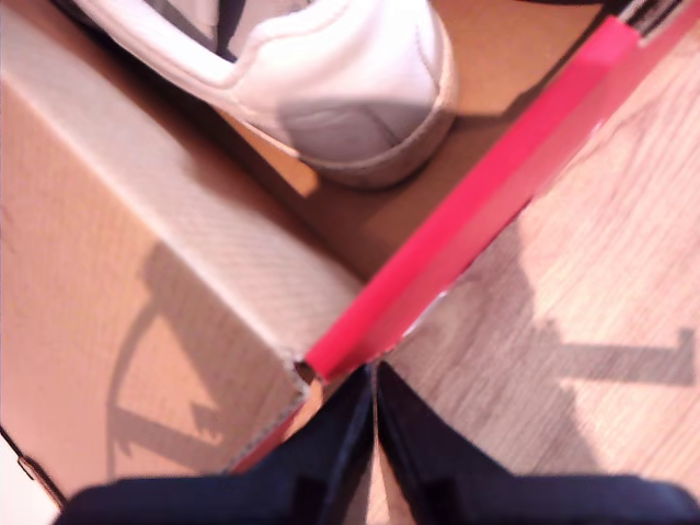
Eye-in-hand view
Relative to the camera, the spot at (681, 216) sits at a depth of 17cm.
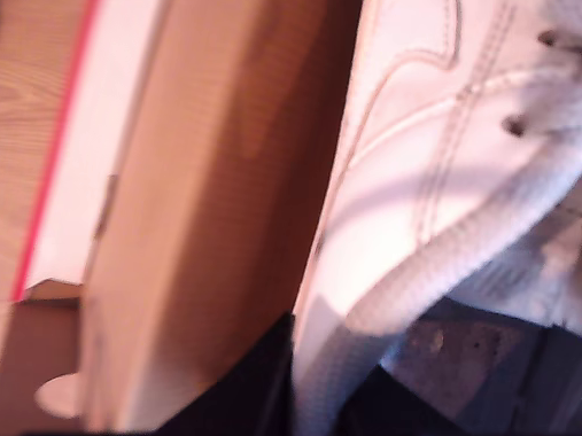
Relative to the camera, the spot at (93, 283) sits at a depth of 33cm.
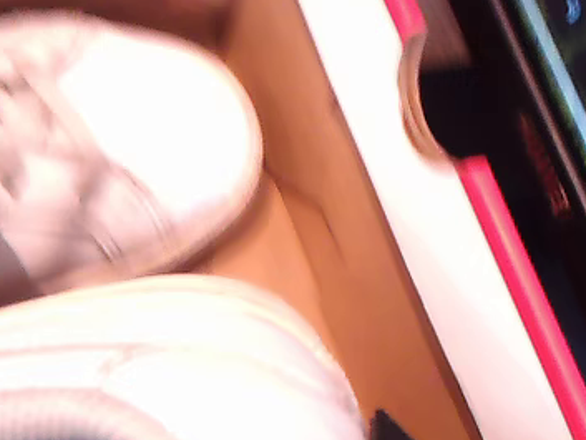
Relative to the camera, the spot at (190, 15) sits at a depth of 28cm.
